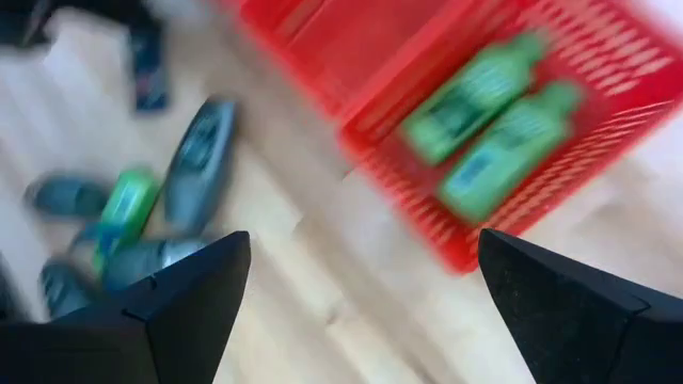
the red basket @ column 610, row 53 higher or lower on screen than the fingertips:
higher
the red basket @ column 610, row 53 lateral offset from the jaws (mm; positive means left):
-141
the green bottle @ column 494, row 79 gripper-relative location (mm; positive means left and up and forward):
[-83, +46, +125]
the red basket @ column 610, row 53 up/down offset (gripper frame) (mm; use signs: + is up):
+60
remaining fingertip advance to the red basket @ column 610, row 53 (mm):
112
